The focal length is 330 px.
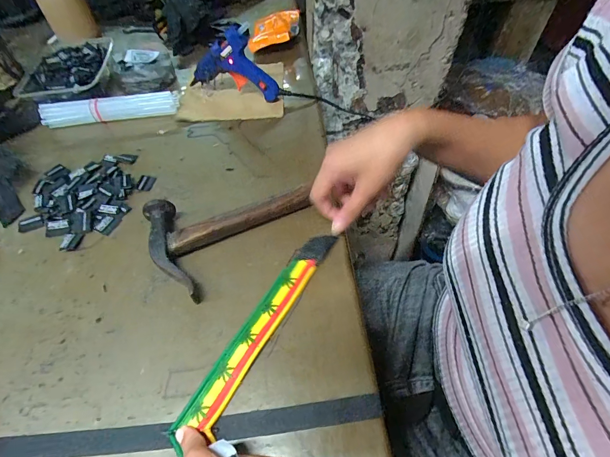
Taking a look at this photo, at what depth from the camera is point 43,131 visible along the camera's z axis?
0.489 m

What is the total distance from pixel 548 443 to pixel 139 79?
64.5 cm

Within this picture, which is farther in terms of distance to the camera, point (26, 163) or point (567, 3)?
point (567, 3)

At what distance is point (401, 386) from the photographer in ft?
1.226

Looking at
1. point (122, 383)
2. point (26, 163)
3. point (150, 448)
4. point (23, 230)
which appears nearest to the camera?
point (150, 448)

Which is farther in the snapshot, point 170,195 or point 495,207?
point 170,195

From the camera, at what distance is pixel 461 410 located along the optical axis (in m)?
0.278

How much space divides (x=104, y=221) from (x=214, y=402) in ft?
0.796

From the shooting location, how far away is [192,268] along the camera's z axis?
33.2 centimetres

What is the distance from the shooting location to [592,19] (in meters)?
0.199

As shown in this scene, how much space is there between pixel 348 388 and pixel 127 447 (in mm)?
169

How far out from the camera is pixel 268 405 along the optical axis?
0.255m

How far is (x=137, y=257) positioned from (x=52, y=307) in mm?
86

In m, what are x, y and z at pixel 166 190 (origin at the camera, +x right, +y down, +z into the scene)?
(-0.172, -0.047, 0.408)

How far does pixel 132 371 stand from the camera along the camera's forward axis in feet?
0.909

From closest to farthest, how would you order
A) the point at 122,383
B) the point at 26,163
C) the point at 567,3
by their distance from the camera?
the point at 122,383
the point at 26,163
the point at 567,3

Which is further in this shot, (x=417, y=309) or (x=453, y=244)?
(x=417, y=309)

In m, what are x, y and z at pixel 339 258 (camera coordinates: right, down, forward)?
(0.035, 0.030, 0.331)

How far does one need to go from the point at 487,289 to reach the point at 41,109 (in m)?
0.598

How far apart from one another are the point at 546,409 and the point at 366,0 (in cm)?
46.8

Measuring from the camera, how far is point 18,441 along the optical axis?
0.808 feet

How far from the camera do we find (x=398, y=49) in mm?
476

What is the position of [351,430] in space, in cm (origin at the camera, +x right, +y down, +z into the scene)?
(3.5, 15.0, 24.4)
